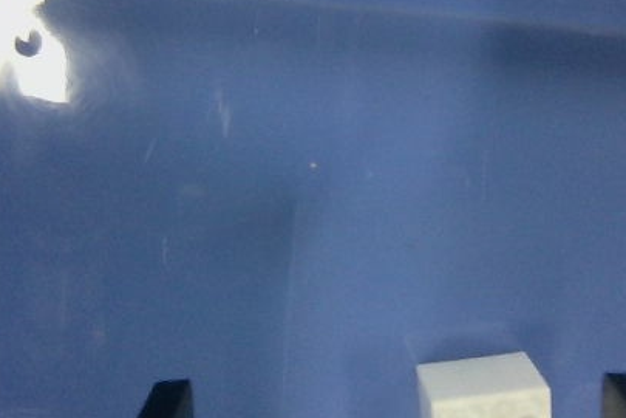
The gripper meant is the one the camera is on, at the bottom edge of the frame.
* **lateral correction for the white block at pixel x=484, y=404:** right
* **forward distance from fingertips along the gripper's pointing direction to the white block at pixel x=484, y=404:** 0.023 m
